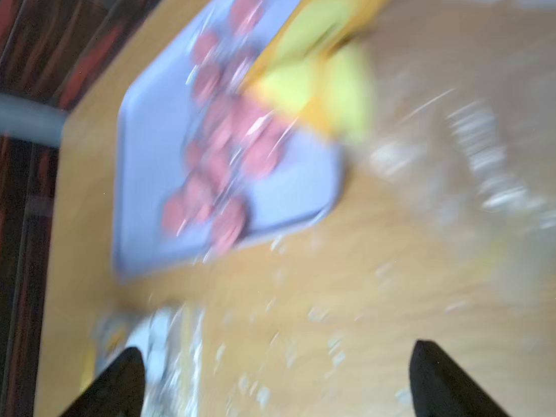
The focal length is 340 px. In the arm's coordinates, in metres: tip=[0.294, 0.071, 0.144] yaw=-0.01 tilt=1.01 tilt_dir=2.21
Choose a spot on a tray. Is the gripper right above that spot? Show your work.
Tray: pixel (296, 195)
Where the gripper would land: (440, 321)
Error right in the picture ~ -0.099 m
Error up in the picture ~ 0.081 m
Picture right, in the arm's axes = (cos(yaw), sin(yaw)) = (cos(-0.01), sin(-0.01)) = (1.000, -0.010)
Picture up, in the arm's axes = (-sin(yaw), cos(yaw)) = (0.010, 1.000)
Move = error right * picture right + error up * picture up = -0.099 * (1.000, -0.010) + 0.081 * (0.010, 1.000) = (-0.098, 0.082) m
Goal = tip + move = (0.294, 0.071) + (-0.098, 0.082) = (0.196, 0.153) m
Distance to move = sqrt((-0.098)**2 + 0.082**2) = 0.128 m
Lined up (within 0.02 m)? 0.128 >= 0.02, so no
